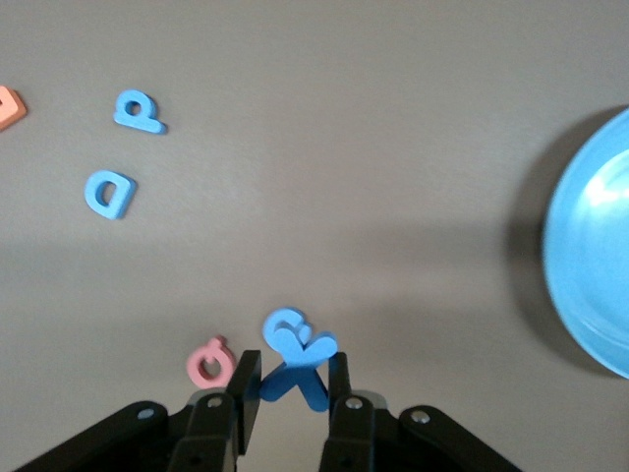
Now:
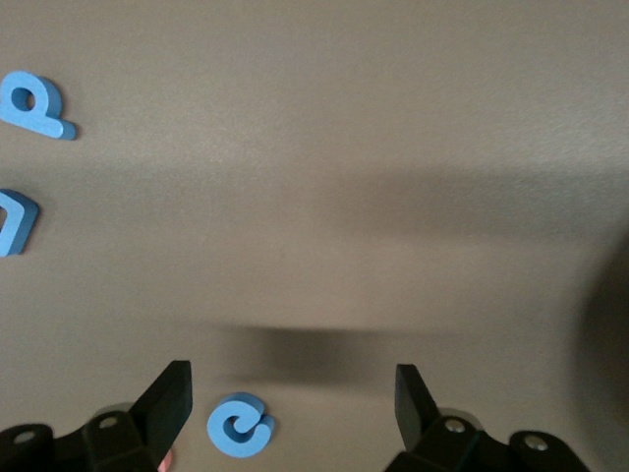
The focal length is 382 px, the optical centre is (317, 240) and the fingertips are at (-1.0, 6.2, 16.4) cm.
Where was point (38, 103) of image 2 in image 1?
[143, 110]
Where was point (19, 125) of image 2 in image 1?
[129, 125]
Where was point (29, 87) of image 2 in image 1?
[138, 100]
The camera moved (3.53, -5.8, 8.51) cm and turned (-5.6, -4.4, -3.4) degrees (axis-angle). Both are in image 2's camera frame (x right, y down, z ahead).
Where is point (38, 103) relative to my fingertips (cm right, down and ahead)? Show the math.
In image 1: (143, 110)
Lens distortion: small
With the camera's turn undone = (143, 110) rotated by (5.6, 4.4, 3.4) degrees = (180, 62)
Shift in x = 180 - 38 = 142 px
Pixels from centre = 180 - 317 = -137 px
Depth = (focal length * move right - pixels from centre * move ahead) / shift = (382 * 3.53 - (-137) * 8.51) / 142 = (1348.46 - (-1165.87)) / 142 = 2514.33 / 142 = 17.7 cm
Right of the camera ≈ -13.1 cm
Down from the camera ≈ -6.4 cm
Offset = (right, down, depth) - fingertips = (-13.1, -6.4, 17.7) - (-1.0, 6.2, 16.4) = (-12.1, -12.6, 1.3) cm
Is that point where the fingertips would close? no
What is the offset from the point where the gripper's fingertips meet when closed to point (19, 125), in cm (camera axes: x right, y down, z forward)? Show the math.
In image 1: (129, 125)
Lens distortion: small
With the camera's turn undone = (129, 125) rotated by (5.6, 4.4, 3.4) degrees = (166, 77)
Shift in x = 166 - 19 = 147 px
Pixels from centre = 166 - 317 = -151 px
Depth = (focal length * move right - pixels from centre * move ahead) / shift = (382 * 3.53 - (-151) * 8.51) / 147 = (1348.46 - (-1285.01)) / 147 = 2633.47 / 147 = 17.9 cm
Right of the camera ≈ -14.1 cm
Down from the camera ≈ -5.5 cm
Offset = (right, down, depth) - fingertips = (-14.1, -5.5, 17.9) - (-1.0, 6.2, 16.4) = (-13.1, -11.7, 1.5) cm
Is that point where the fingertips would close? no
